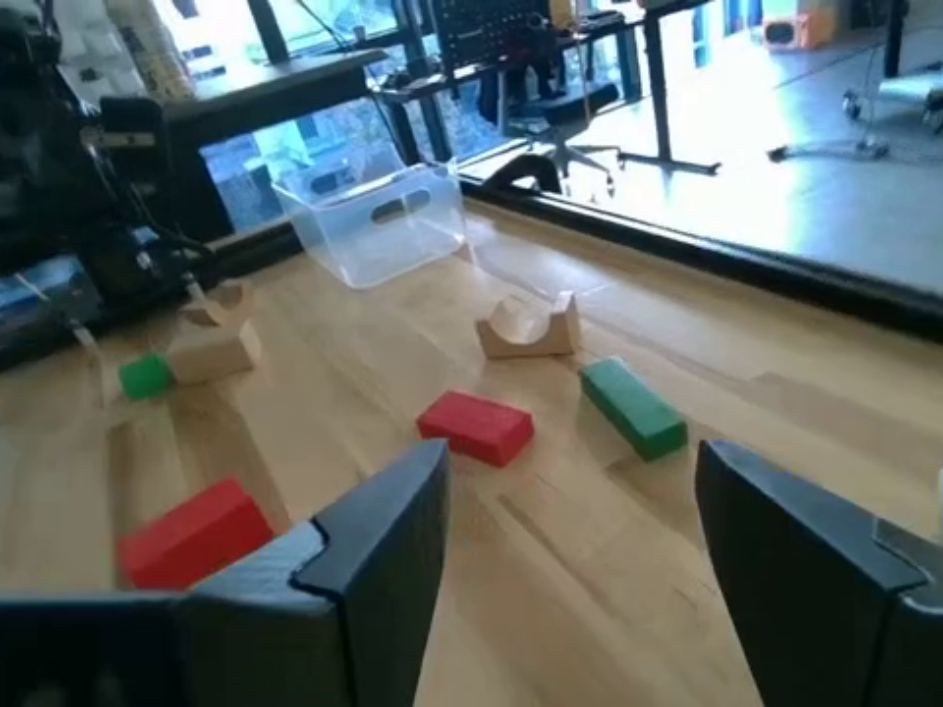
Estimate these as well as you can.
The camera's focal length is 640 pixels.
Prompt: Let me know the depth of the red block located at (484, 429). Report lengths in centimeters.
Response: Estimated at 34.0 cm.

Prompt: Grasp planning: width of the red block located at (484, 429)? Report lengths in centimeters.
Response: I'd say 3.3 cm.

Prompt: Before the grasp: does the green block located at (637, 411) fit within a 4 cm grip aperture? Reply YES or NO.
Response: YES

Prompt: I'd like the distance from the camera to the green block located at (637, 411). Report lengths in centimeters.
Response: I'd estimate 32.6 cm.

